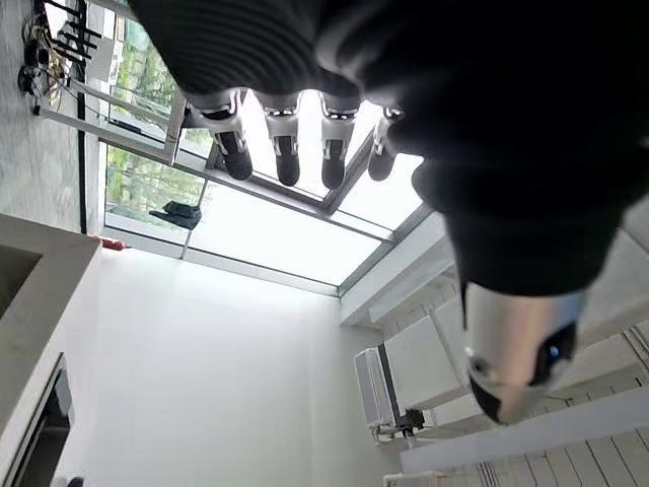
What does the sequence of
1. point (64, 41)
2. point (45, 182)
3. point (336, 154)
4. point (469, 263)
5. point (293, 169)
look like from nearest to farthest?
point (469, 263) → point (336, 154) → point (293, 169) → point (64, 41) → point (45, 182)

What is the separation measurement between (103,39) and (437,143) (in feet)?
7.180

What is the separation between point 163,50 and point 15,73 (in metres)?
1.810

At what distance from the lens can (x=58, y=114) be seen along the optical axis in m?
1.628

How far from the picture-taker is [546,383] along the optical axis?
0.144 m

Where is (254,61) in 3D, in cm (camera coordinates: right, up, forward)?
(-3.0, 7.8, 12.4)

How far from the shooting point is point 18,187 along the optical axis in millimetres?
1492

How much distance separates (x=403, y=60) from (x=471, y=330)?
0.091 metres

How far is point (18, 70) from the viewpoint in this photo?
1.299m

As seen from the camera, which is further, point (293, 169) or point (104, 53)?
point (104, 53)

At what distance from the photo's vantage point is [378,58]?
0.229 feet

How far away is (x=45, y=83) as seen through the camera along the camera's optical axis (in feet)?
4.853

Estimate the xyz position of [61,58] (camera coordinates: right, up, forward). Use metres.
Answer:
(-1.304, 0.992, 1.541)

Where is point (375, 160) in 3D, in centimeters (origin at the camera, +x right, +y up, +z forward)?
(2.5, 5.6, 17.3)

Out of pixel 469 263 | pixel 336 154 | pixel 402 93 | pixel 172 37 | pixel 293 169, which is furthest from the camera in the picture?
pixel 293 169

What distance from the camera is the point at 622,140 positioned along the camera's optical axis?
3.24 inches

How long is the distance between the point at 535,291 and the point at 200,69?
14.9cm

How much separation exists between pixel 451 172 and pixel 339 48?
0.040m

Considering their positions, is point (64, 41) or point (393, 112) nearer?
point (393, 112)

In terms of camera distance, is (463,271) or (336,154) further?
(336,154)

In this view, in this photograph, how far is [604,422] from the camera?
1.760m

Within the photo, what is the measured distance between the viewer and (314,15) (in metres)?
0.094

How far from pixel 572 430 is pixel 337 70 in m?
2.500
